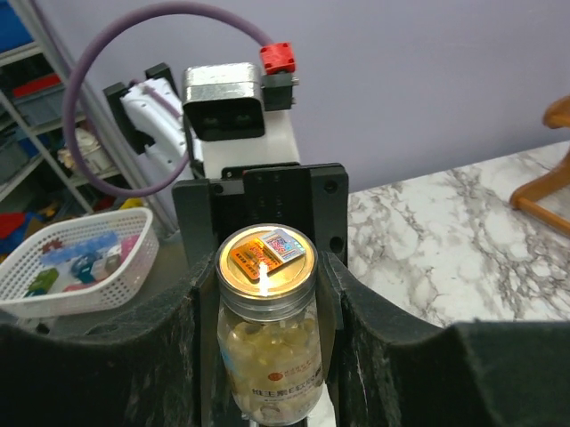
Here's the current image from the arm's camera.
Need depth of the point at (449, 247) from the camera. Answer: roughly 57.1 cm
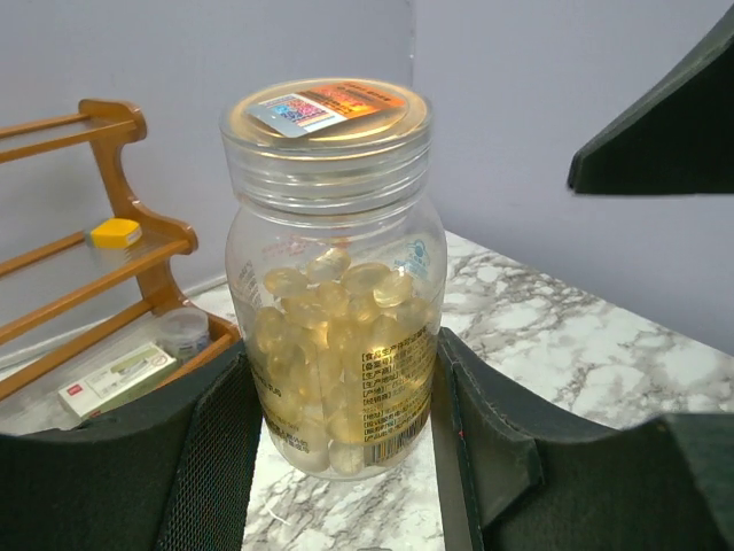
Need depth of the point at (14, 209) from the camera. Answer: roughly 53.9 cm
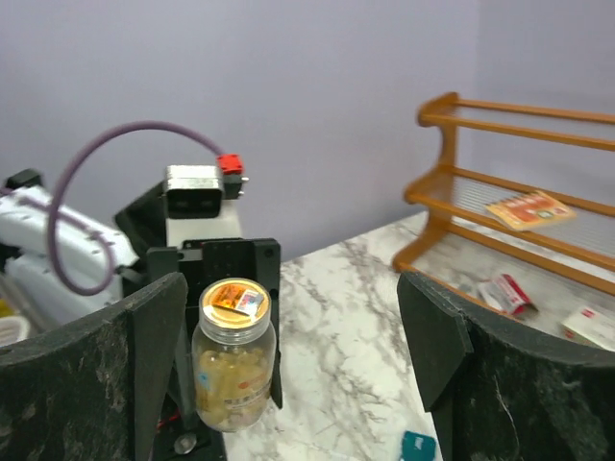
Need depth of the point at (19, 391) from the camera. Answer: roughly 6.1 cm
